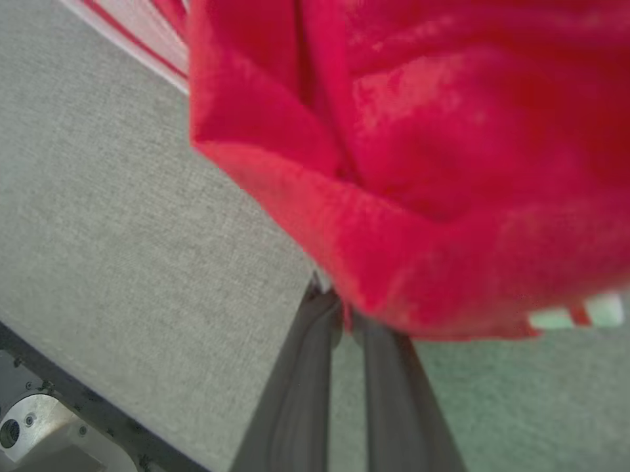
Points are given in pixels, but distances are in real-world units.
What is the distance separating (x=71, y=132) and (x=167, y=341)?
9.3cm

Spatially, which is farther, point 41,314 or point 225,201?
point 41,314

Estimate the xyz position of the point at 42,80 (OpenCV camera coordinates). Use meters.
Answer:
(-0.116, -0.066, 0.141)

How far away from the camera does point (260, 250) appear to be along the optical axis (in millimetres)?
113

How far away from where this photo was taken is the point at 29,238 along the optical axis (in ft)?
0.45

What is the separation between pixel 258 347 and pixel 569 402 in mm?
99

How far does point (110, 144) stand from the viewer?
0.425 feet

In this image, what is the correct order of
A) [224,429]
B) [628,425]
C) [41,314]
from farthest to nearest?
[41,314] → [224,429] → [628,425]

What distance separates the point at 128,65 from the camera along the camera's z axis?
0.433 feet

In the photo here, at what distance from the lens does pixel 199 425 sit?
12.0 cm

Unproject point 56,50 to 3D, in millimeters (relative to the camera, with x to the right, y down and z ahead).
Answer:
(-111, -80, 141)

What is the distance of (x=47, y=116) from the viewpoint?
13.8 cm

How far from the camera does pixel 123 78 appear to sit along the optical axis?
0.13 meters

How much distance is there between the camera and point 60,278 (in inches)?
5.21

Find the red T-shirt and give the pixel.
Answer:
(462, 164)

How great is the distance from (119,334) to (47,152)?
0.08 meters

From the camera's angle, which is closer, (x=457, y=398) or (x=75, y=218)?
(x=457, y=398)

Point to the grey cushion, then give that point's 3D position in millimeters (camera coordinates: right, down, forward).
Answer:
(90, 196), at (-86, -15, 129)

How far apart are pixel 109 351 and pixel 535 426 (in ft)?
0.49
